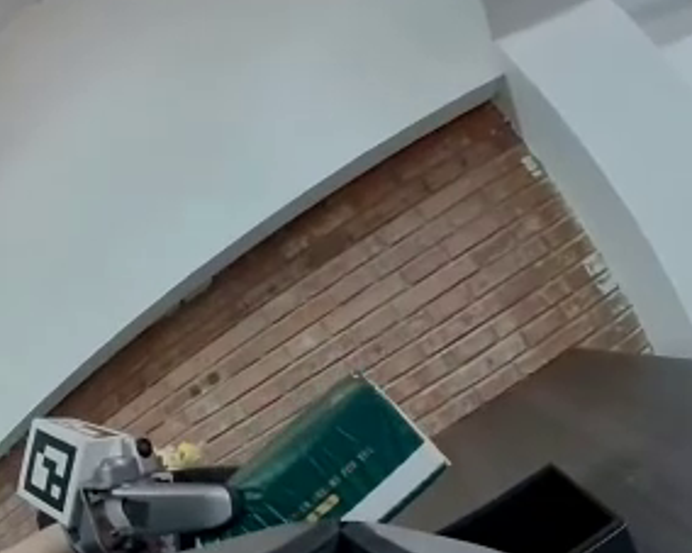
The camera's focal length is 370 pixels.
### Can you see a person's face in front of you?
No

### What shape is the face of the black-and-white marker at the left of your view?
Roughly square

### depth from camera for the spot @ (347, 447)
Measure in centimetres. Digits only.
18.5

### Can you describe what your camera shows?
A tilted view shows a green and white box-like object near a gripper with a black-and-white marker, a black open box on a dark surface, and a brick wall framed by pale surfaces.

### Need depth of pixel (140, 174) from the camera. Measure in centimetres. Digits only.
74.7

